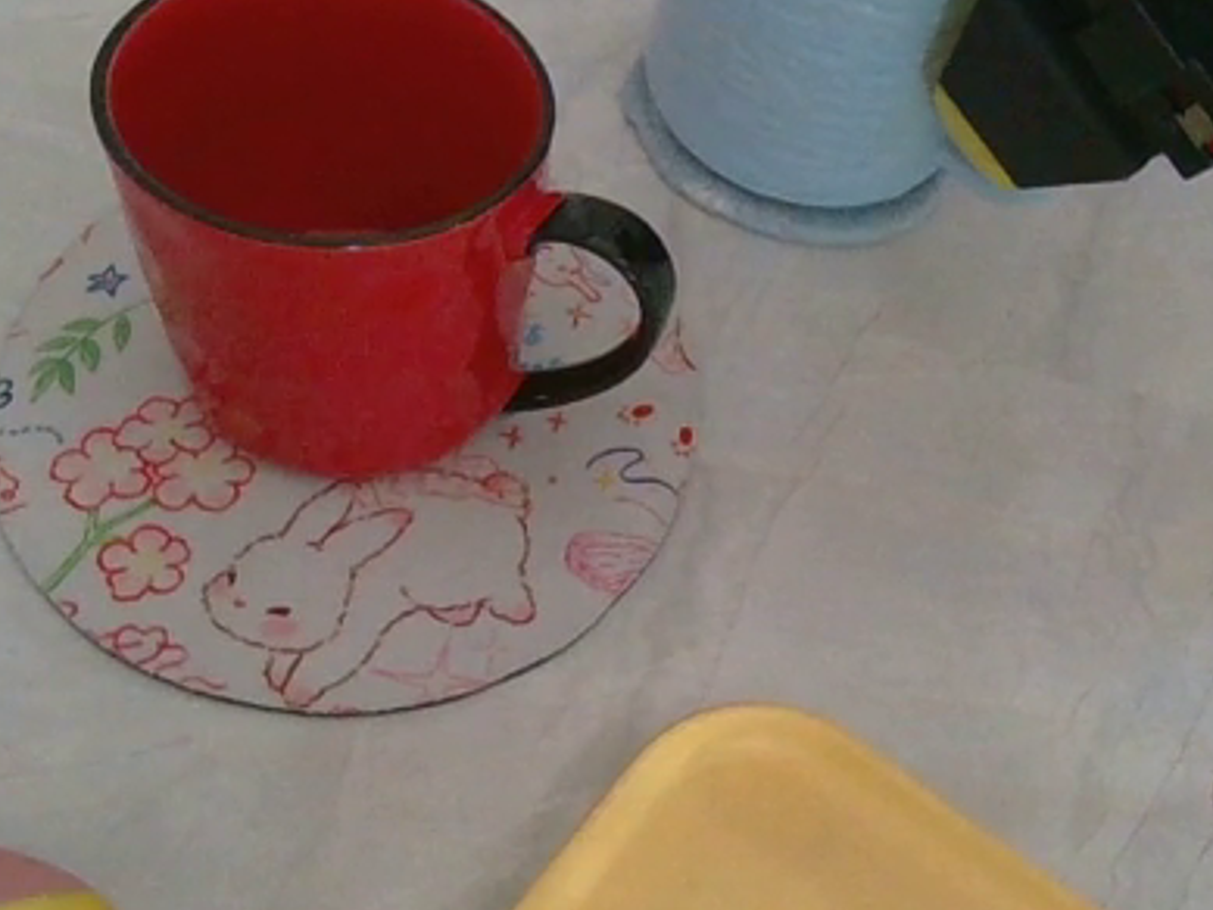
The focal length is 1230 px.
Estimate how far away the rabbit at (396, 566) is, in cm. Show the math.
Real size ≈ 7.3 cm
Edge pixels: (224, 631), (528, 517)
Apparent size = √((528 − 224)² + (631 − 517)²) = 325 px
Depth = focal length × real size / apparent size = 1230 × 7.3 / 325 = 27.6 cm
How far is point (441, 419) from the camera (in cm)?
28.4
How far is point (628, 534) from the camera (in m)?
0.30
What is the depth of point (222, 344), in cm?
25.1
